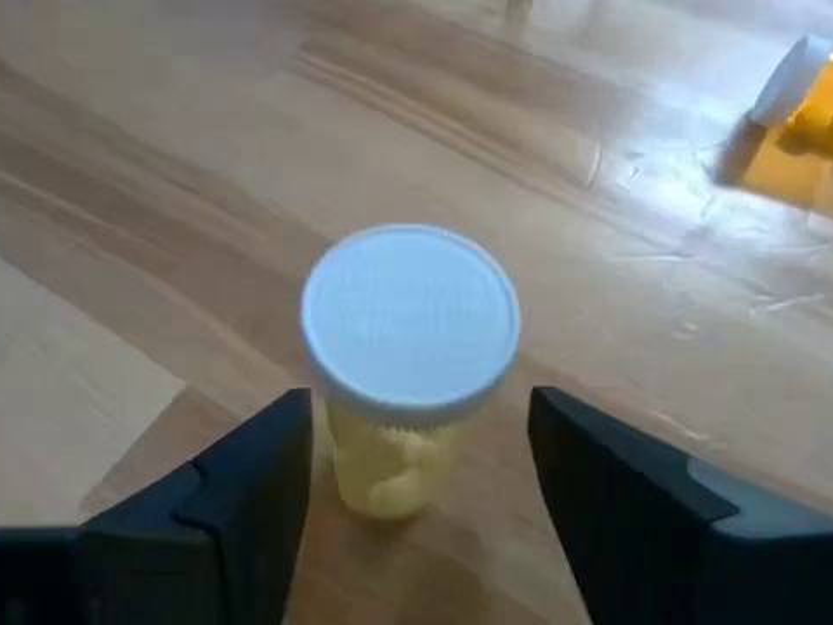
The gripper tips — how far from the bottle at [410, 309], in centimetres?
4.8
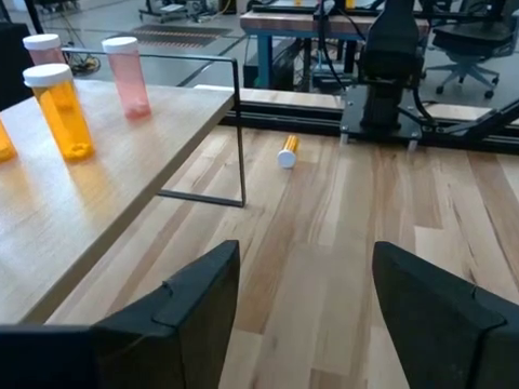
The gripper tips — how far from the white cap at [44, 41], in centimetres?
31.1
